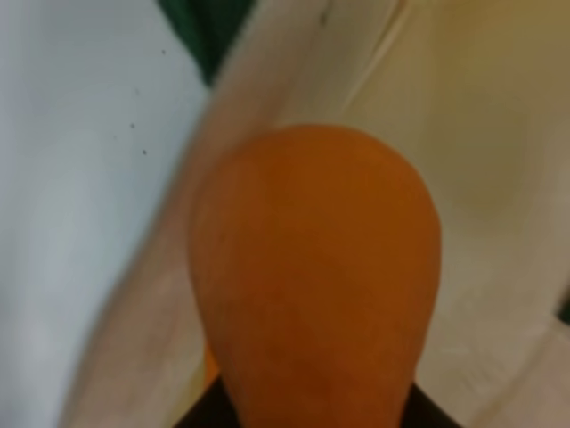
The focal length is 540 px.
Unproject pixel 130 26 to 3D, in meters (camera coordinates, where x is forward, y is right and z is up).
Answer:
(0.291, -0.083, 0.100)

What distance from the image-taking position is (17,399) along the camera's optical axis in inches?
13.69

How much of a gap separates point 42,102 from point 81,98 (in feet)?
0.093

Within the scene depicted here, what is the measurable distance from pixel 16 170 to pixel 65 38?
0.086 metres

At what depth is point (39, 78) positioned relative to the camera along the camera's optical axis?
0.313m

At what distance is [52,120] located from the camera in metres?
0.315

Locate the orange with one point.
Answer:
(316,267)

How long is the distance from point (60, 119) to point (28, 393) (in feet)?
0.568

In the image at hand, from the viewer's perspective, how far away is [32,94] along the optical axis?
1.037 ft

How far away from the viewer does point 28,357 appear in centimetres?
34.1

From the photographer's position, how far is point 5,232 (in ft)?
1.115

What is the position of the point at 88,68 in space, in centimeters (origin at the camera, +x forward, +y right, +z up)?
(30.2, -10.9, 8.1)

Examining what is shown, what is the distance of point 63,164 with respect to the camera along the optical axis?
0.314 m

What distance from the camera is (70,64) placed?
12.00 inches
